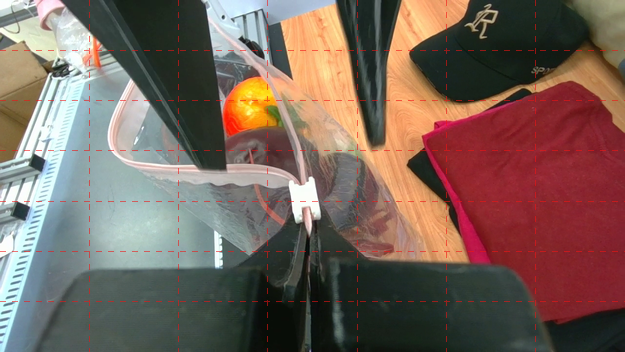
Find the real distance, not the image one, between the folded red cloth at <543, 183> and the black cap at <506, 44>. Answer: It comes to 8.8 inches.
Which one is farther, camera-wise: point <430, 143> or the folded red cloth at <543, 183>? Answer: It would be point <430, 143>.
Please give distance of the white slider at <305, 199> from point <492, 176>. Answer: About 13.8 inches, straight-line.
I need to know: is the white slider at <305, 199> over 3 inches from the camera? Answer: Yes.
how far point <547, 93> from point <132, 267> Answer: 25.3 inches
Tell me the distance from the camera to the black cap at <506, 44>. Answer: Maybe 18.2 inches.
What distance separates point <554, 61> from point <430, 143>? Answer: ~9.3 inches
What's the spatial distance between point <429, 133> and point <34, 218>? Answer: I'd say 28.0 inches.
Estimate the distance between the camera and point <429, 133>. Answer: Roughly 17.4 inches.
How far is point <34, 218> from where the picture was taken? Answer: Somewhere near 22.9 inches.
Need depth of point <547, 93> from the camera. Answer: Approximately 16.2 inches.
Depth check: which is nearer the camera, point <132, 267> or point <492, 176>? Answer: Point <492, 176> is closer.
